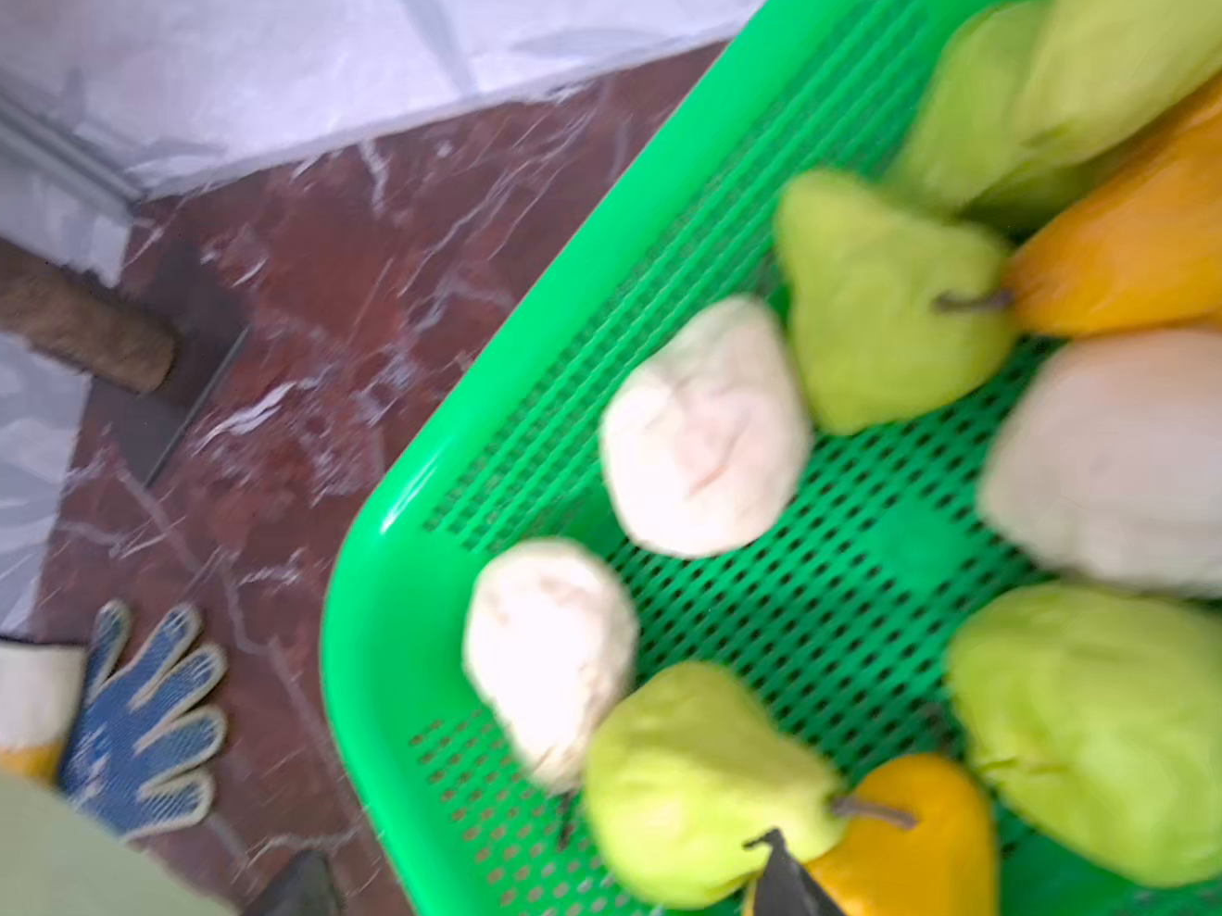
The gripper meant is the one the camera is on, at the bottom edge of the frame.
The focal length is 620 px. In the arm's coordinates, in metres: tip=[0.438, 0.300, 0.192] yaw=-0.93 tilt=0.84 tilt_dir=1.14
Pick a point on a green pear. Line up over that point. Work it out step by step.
Green pear: pixel (695, 781)
Going straight down, the gripper lands at: (709, 787)
Gap right in the picture ~ -0.004 m
Gap up in the picture ~ 0.001 m
Picture right, in the arm's axes = (cos(yaw), sin(yaw)) = (cos(-0.93), sin(-0.93)) = (0.598, -0.802)
Picture up, in the arm's axes = (-sin(yaw), cos(yaw)) = (0.802, 0.598)
Move = gap right * picture right + gap up * picture up = -0.004 * (0.598, -0.802) + 0.001 * (0.802, 0.598) = (-0.002, 0.004) m
Goal = tip + move = (0.438, 0.300) + (-0.002, 0.004) = (0.436, 0.304) m
Distance to move = sqrt((-0.002)**2 + 0.004**2) = 0.004 m
Lined up before moving (within 0.02 m)? 0.004 < 0.02, so yes
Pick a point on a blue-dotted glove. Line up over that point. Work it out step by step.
Blue-dotted glove: pixel (139, 746)
Going straight down, the gripper lands at: (709, 787)
Gap right in the picture ~ -0.384 m
Gap up in the picture ~ -0.009 m (measured parallel to the ground, though from here the point appears above the landing spot)
Picture right, in the arm's axes = (cos(yaw), sin(yaw)) = (cos(-0.93), sin(-0.93)) = (0.598, -0.802)
Picture up, in the arm's axes = (-sin(yaw), cos(yaw)) = (0.802, 0.598)
Move = gap right * picture right + gap up * picture up = -0.384 * (0.598, -0.802) + (-0.009) * (0.802, 0.598) = (-0.237, 0.303) m
Goal = tip + move = (0.438, 0.300) + (-0.237, 0.303) = (0.201, 0.603) m
Distance to move = sqrt((-0.237)**2 + 0.303**2) = 0.385 m
Lined up before moving (within 0.02 m)? 0.385 >= 0.02, so no
